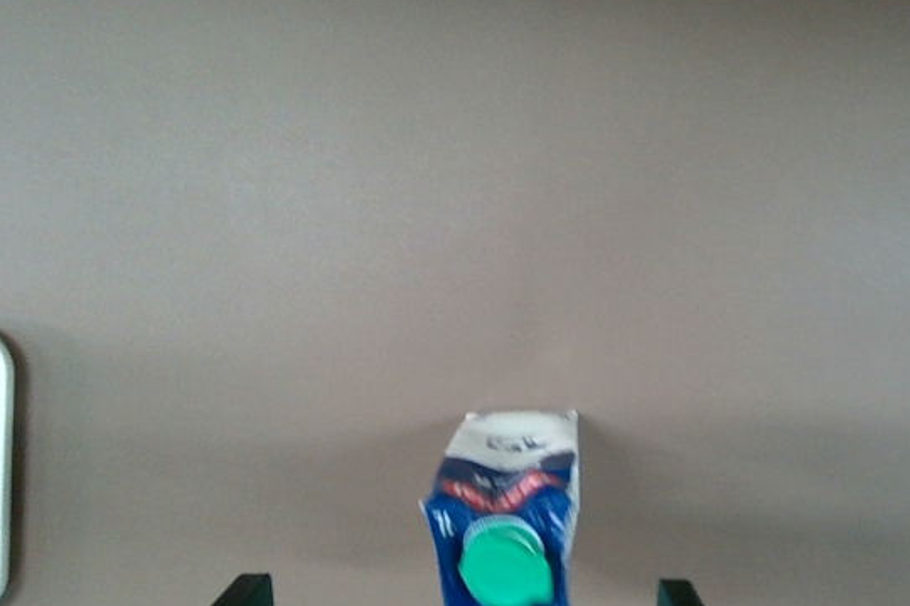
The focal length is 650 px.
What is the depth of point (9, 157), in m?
0.46
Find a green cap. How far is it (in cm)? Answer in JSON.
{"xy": [504, 569], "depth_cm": 24.5}
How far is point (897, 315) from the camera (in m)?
0.41
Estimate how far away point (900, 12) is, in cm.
39.7
